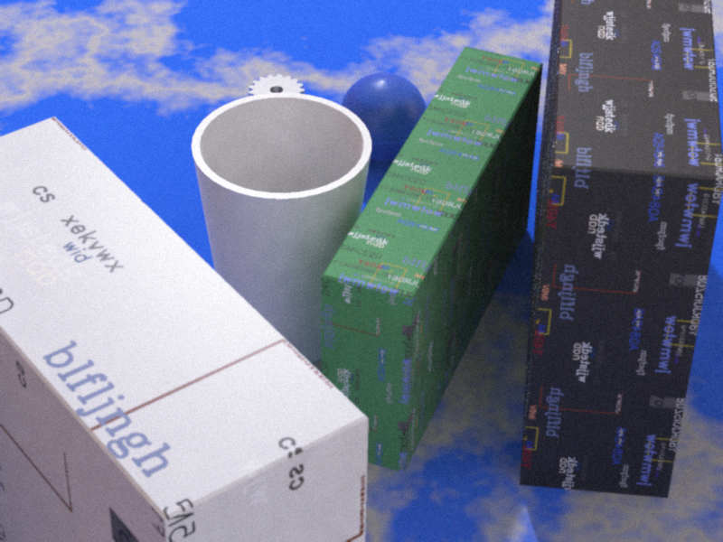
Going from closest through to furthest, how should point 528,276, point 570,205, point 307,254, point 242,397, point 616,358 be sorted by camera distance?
point 242,397 → point 570,205 → point 616,358 → point 307,254 → point 528,276

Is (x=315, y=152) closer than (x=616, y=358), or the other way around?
(x=616, y=358)

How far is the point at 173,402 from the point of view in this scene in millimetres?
459

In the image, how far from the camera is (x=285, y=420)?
0.455 metres

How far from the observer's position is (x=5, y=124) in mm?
914

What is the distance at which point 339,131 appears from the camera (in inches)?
29.91

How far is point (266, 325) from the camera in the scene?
48.2 cm

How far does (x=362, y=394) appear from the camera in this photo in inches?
28.11

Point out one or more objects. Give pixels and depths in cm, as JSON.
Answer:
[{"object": "cup", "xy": [281, 228], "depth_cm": 72.0}]

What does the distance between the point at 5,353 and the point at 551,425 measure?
28.1 cm

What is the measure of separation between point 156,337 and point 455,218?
254mm

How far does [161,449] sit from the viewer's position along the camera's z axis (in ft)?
1.465

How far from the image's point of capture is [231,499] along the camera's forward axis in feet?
1.447

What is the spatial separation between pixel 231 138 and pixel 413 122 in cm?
13.5

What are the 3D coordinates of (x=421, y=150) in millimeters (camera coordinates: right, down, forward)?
(24, -49, 745)

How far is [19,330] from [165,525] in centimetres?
7.9

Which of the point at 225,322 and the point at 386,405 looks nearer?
the point at 225,322

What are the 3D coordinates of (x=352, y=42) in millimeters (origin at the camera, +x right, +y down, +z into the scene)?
(-5, -122, 977)
